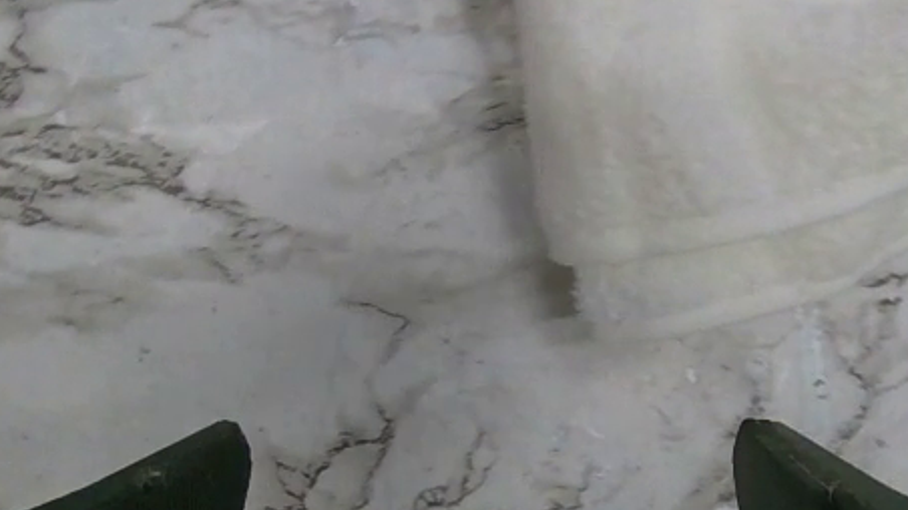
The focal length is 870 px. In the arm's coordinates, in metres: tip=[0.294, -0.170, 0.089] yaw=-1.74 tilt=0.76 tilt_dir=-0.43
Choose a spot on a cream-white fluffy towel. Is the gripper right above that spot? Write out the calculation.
Cream-white fluffy towel: at (888, 39)
Where the gripper would land: (427, 362)
Offset right in the image ~ 0.106 m
Offset up in the image ~ 0.079 m
Image right, in the arm's axes = (cos(yaw), sin(yaw)) = (cos(-1.74), sin(-1.74)) = (-0.168, -0.986)
Image up, in the arm's axes = (-sin(yaw), cos(yaw)) = (0.986, -0.168)
Move = offset right * image right + offset up * image up = 0.106 * (-0.168, -0.986) + 0.079 * (0.986, -0.168) = (0.060, -0.118) m
Target = tip + move = (0.294, -0.170) + (0.060, -0.118) = (0.354, -0.288) m
Length of the move = sqrt(0.060**2 + (-0.118)**2) = 0.132 m
Lined up (within 0.02 m)? 0.132 >= 0.02, so no
